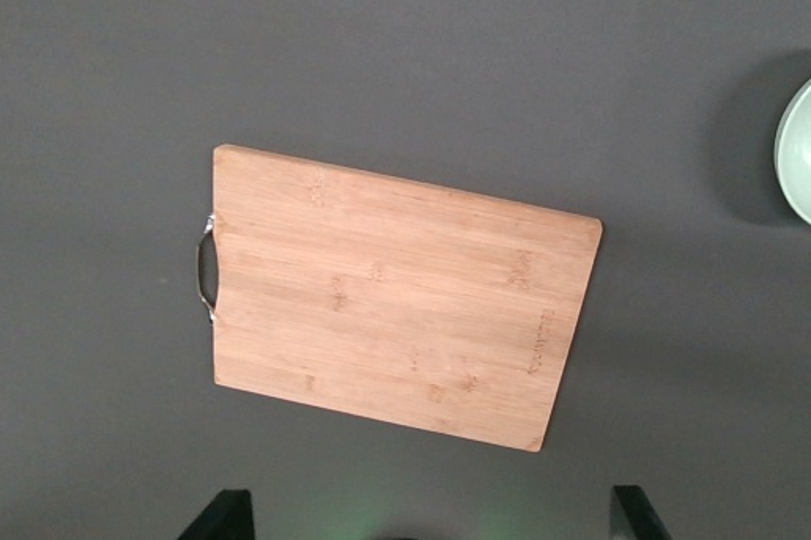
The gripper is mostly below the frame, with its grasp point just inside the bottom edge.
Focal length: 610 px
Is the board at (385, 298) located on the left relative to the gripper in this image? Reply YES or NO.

YES.

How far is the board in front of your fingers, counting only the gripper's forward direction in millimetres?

Approx. 389 millimetres.

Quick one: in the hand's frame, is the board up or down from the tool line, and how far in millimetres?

27 millimetres up.

